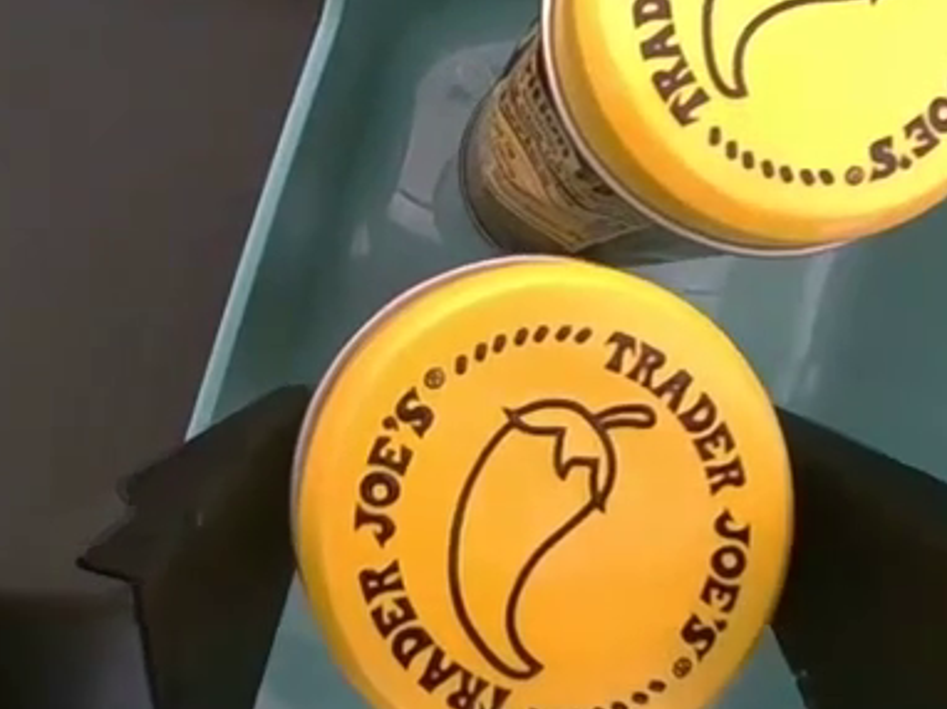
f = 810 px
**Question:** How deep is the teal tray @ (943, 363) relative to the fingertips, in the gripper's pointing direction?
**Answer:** 2.1 in

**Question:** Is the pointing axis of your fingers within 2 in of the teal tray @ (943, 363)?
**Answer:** No

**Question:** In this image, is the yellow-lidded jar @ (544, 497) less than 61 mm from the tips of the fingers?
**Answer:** Yes

